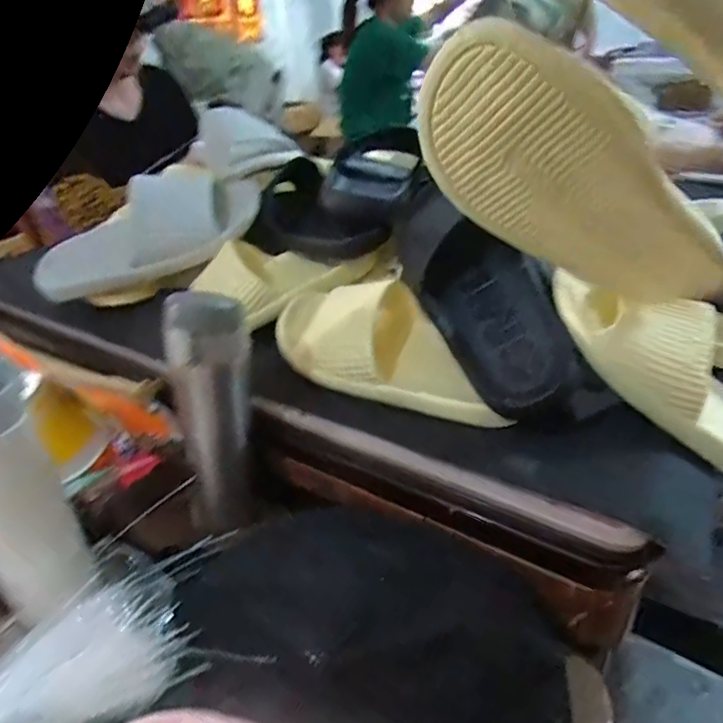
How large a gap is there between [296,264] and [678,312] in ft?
1.242

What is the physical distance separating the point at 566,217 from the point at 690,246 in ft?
0.270

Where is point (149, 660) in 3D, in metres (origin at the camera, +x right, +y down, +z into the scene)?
(-0.147, 0.207, 0.374)

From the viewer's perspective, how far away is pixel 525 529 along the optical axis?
0.393 m

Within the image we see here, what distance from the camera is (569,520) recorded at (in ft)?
1.233

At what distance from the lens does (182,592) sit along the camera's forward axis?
15.55 inches

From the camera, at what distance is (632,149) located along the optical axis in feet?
1.016

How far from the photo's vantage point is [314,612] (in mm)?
406

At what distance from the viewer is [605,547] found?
1.203 ft

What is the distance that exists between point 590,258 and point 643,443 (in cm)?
16.2

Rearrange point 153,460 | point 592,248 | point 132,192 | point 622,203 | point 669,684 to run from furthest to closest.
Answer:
point 669,684 → point 132,192 → point 153,460 → point 592,248 → point 622,203

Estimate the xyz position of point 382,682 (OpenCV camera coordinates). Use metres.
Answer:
(0.015, 0.224, 0.378)

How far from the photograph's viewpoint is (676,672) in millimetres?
962

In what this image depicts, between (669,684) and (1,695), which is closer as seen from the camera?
(1,695)

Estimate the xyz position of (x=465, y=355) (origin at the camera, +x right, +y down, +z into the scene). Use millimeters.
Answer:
(87, -5, 452)

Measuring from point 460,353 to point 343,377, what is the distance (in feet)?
0.354

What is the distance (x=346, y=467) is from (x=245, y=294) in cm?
22.6

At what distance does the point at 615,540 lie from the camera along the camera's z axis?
36.3 centimetres

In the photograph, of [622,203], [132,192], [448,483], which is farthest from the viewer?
[132,192]

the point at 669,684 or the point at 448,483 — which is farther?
the point at 669,684

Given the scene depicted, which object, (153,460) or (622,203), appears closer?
(622,203)

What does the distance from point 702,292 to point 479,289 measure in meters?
0.168

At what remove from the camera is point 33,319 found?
0.717 metres
